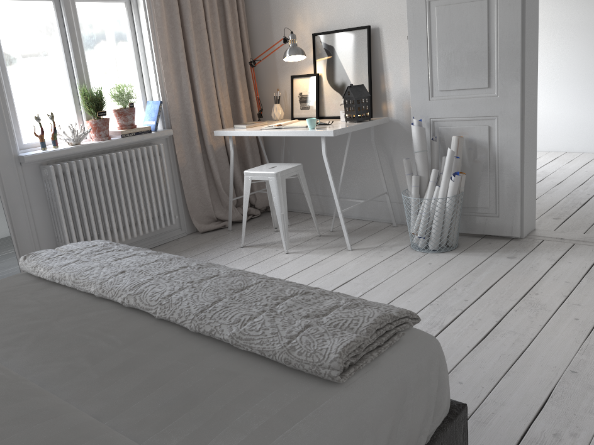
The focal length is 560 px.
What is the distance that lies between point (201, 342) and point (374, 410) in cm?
46

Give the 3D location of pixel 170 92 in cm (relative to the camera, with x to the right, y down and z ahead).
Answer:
(-90, -93, 399)

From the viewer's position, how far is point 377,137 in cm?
398

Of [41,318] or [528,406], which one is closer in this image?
[41,318]

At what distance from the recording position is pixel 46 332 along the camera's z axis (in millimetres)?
1471

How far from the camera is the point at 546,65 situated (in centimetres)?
593

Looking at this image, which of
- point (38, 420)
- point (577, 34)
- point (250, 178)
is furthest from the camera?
point (577, 34)

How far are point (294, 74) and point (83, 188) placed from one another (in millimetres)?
1800

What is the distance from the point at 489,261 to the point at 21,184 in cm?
278

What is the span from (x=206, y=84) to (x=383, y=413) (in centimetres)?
349

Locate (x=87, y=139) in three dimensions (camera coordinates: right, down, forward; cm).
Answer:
(-140, -55, 372)

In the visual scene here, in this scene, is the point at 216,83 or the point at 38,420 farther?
the point at 216,83

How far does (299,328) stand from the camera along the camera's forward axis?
1.27m

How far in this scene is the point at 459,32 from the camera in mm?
3289

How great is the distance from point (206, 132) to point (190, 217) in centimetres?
67

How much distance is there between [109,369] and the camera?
4.12ft

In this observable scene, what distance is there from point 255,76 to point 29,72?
1.61 meters

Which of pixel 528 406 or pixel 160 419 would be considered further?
pixel 528 406

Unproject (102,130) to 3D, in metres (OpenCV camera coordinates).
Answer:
(-1.27, -0.60, 3.66)

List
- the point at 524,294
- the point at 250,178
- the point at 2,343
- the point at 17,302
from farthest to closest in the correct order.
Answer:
the point at 250,178 → the point at 524,294 → the point at 17,302 → the point at 2,343

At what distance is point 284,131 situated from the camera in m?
3.63

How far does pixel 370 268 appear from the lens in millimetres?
3238

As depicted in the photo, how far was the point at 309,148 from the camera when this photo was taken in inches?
174
